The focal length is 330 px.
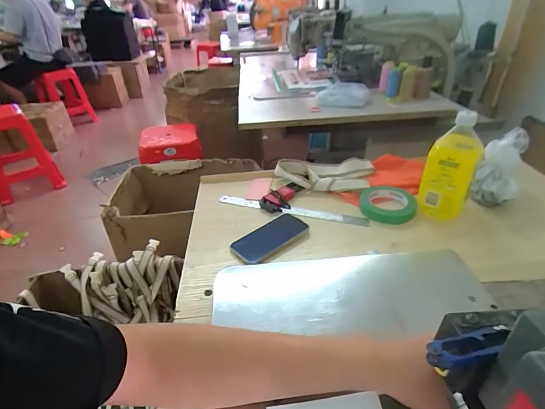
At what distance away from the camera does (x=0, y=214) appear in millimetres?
1845

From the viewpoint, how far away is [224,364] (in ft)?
1.100

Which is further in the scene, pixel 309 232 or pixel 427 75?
pixel 427 75

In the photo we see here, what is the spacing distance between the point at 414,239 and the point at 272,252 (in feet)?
0.847

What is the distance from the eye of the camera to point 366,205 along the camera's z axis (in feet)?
2.178

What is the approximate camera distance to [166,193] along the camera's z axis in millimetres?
1491

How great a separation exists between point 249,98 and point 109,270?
867 mm

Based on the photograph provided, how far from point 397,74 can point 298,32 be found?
57.2 cm

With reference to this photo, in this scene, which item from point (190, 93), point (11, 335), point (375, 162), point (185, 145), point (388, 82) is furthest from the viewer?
point (190, 93)

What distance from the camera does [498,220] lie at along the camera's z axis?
635mm

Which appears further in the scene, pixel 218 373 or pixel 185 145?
pixel 185 145

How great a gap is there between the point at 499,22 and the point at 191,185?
1.657m

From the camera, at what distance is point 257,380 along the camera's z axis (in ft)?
1.105

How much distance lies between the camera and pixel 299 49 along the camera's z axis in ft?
5.541

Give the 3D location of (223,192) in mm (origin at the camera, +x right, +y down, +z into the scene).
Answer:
(-115, -28, 768)

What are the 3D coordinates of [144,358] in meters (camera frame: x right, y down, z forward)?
(-0.128, 0.154, 0.326)

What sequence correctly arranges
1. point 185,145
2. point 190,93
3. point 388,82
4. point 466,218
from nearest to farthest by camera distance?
point 466,218
point 388,82
point 185,145
point 190,93

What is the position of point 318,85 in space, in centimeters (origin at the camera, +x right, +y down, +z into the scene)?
(21.9, -56.7, 154.8)

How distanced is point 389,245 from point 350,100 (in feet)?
2.676

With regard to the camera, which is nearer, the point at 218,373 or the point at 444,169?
the point at 218,373

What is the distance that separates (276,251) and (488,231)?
405 mm

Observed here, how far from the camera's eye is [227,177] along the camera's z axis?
81.9 centimetres

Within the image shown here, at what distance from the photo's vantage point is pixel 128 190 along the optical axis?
147.7 cm
